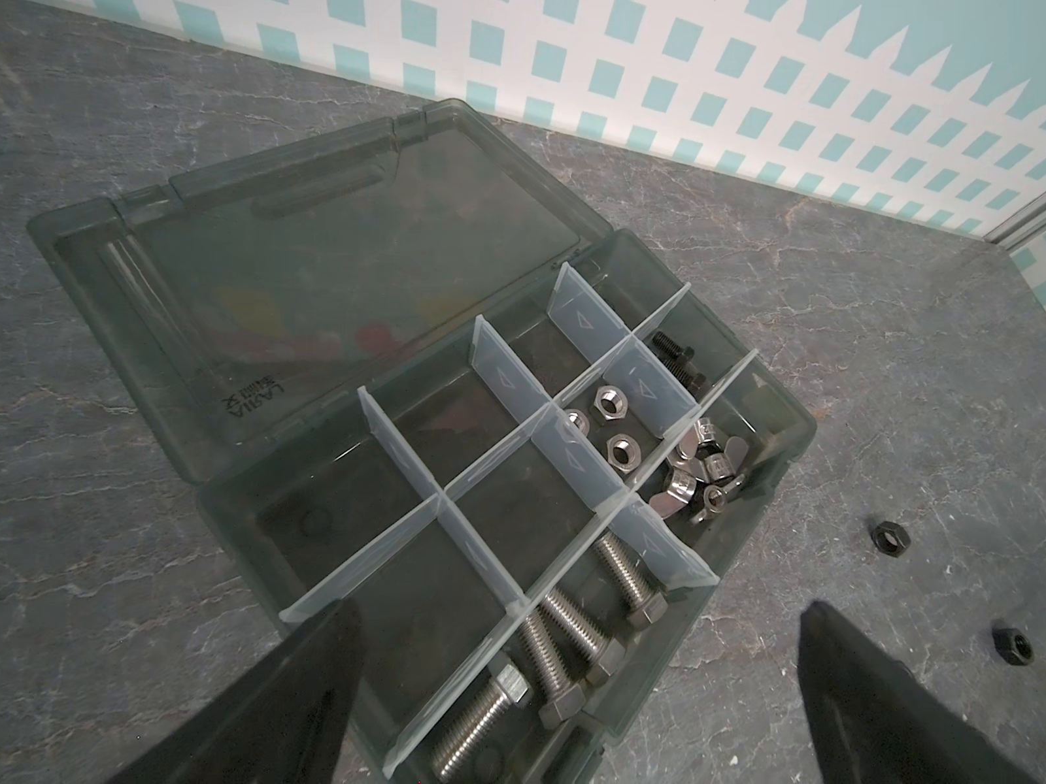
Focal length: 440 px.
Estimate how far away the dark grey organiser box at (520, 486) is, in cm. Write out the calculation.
True span ≈ 40.6 cm
Endpoints: (290, 144), (654, 684)
Span in pixels = √((654 − 290)² + (684 − 144)²) = 651 px
Distance from the camera = focal length × true span ÷ span in pixels = 440 × 40.6 ÷ 651 = 27.4 cm
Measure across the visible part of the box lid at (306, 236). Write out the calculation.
True span ≈ 31.3 cm
Endpoints: (111, 358), (488, 124)
Span in pixels = √((488 − 111)² + (358 − 124)²) = 444 px
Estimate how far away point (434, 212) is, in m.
0.349
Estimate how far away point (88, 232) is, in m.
0.261
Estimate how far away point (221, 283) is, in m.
0.274
